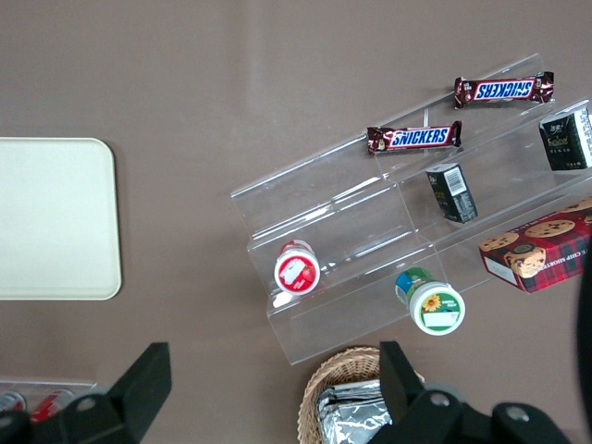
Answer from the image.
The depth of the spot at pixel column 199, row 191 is 58.1 cm.
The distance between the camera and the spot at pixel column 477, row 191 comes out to 58.1 cm.
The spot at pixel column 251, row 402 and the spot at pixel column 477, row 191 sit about 51.3 cm from each other.
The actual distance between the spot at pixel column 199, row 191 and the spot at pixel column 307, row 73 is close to 24.9 cm.
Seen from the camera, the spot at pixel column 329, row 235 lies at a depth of 59.1 cm.
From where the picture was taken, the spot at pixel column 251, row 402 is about 63.0 cm away.
